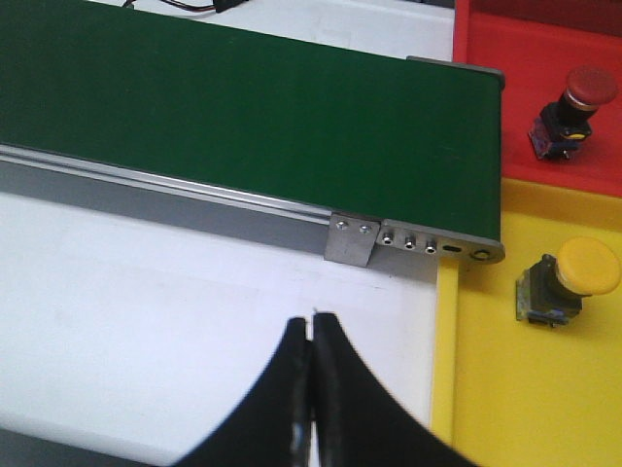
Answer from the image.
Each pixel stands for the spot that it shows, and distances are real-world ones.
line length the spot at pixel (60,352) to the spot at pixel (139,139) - 15.5 centimetres
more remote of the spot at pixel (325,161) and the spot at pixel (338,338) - The spot at pixel (325,161)
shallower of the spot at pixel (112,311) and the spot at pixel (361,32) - The spot at pixel (112,311)
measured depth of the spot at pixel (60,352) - 32.9 centimetres
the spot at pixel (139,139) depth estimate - 33.3 centimetres
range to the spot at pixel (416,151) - 34.1 centimetres
